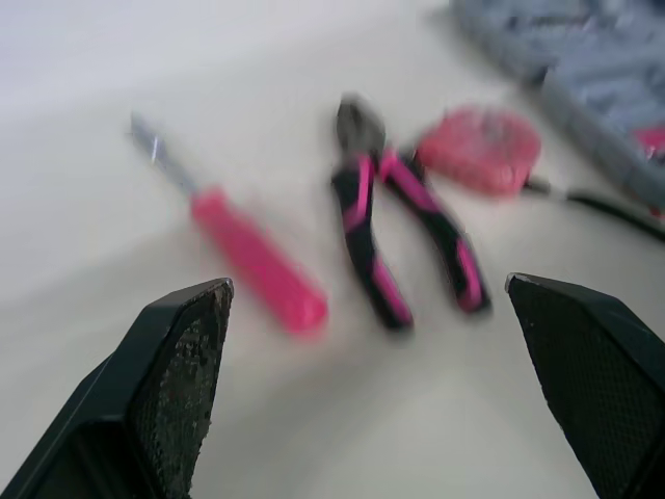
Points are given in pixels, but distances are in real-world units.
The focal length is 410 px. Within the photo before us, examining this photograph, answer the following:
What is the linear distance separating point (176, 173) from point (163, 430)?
0.159 m

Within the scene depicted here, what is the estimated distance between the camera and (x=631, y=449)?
0.062m

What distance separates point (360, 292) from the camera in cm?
16.5

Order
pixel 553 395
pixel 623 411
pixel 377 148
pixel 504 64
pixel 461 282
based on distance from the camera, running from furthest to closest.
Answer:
pixel 504 64 → pixel 377 148 → pixel 461 282 → pixel 553 395 → pixel 623 411

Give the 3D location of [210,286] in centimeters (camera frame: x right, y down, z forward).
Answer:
(-2.8, 0.8, 9.1)

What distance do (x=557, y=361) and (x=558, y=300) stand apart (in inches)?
0.48

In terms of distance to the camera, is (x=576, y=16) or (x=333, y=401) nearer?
(x=333, y=401)

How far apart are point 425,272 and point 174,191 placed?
120 millimetres

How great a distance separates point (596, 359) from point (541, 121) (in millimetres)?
212

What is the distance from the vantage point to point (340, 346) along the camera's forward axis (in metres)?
0.150

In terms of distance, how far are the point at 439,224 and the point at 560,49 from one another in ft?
0.669

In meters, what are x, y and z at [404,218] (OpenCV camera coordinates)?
(0.032, -0.015, 0.189)

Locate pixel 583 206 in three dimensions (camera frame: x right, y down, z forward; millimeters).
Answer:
(124, -23, 203)

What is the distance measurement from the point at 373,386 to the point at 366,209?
0.252ft

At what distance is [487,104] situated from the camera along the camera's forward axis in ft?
0.818

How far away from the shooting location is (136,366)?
60 millimetres

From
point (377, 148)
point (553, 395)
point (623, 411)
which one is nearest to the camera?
point (623, 411)

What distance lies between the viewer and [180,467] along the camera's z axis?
0.223 feet

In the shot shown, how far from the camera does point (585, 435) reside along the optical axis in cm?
7.3

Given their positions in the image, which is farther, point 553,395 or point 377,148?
point 377,148

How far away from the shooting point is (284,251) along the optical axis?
17.4 centimetres

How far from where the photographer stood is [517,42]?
297 mm

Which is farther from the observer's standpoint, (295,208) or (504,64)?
(504,64)
